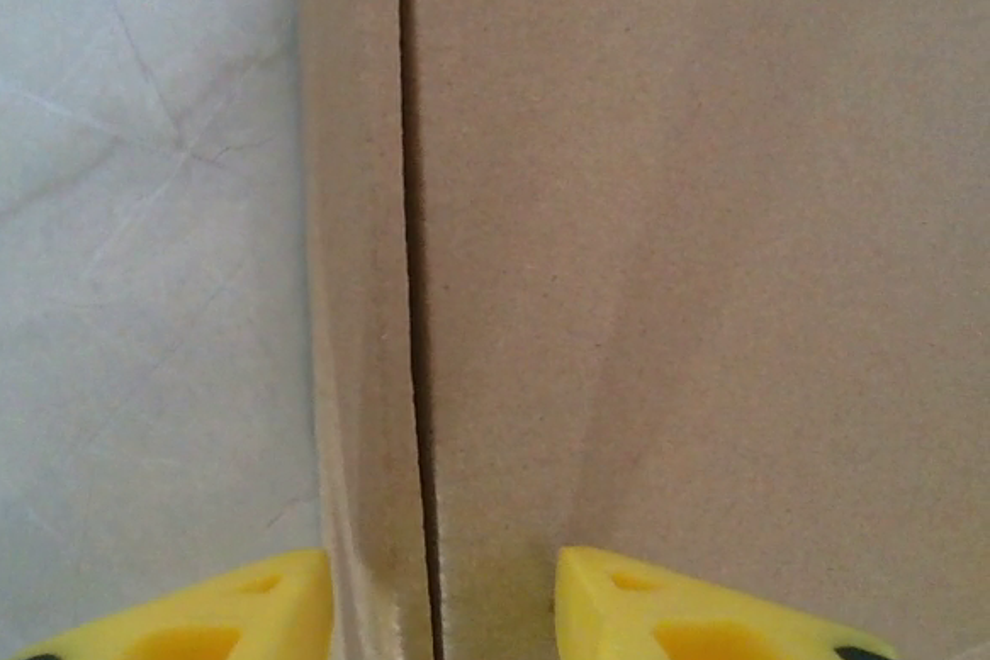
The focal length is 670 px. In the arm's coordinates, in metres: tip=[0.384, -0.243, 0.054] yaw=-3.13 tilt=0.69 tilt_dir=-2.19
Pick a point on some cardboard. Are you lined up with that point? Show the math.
Cardboard: pixel (697, 158)
Where the gripper would land if lowered vertically: (441, 582)
Error right in the picture ≈ 0.049 m
Error up in the picture ≈ 0.067 m
Picture right, in the arm's axes = (cos(yaw), sin(yaw)) = (cos(-3.13), sin(-3.13)) = (-1.000, -0.012)
Picture up, in the arm's axes = (-sin(yaw), cos(yaw)) = (0.012, -1.000)
Move = error right * picture right + error up * picture up = 0.049 * (-1.000, -0.012) + 0.067 * (0.012, -1.000) = (-0.048, -0.068) m
Target = tip + move = (0.384, -0.243) + (-0.048, -0.068) = (0.336, -0.311) m
Distance to move = sqrt((-0.048)^2 + (-0.068)^2) = 0.083 m
Lined up (within 0.02 m)? 0.083 >= 0.02, so no
